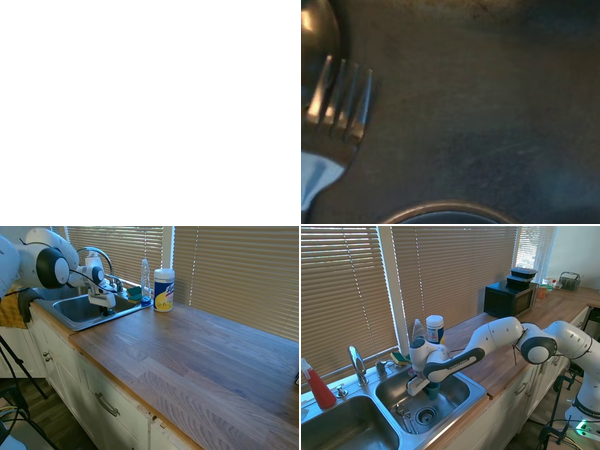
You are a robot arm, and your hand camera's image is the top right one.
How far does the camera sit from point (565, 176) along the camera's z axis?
0.258 meters

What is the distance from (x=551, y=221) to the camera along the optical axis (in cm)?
25.5

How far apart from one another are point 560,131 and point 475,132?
4.5 centimetres

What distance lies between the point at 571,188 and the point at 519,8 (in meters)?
0.099

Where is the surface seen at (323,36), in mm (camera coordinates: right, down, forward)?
(-63, -37, 260)

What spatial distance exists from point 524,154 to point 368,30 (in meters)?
0.103

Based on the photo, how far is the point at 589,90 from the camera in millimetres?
263

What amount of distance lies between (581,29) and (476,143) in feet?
0.274

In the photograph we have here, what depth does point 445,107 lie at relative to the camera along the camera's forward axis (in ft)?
0.862

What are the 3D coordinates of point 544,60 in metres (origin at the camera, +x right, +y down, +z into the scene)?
(0.050, -0.027, 0.265)

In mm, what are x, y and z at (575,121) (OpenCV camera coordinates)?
(66, 5, 261)

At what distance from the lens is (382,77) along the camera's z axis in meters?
0.265

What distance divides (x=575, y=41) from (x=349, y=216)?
5.79 inches

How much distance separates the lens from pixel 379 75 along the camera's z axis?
10.44 inches

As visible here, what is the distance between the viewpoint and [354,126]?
261 millimetres

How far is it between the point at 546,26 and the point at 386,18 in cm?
8.4

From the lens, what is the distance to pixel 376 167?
0.259 meters

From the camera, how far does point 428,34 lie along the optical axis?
0.877ft
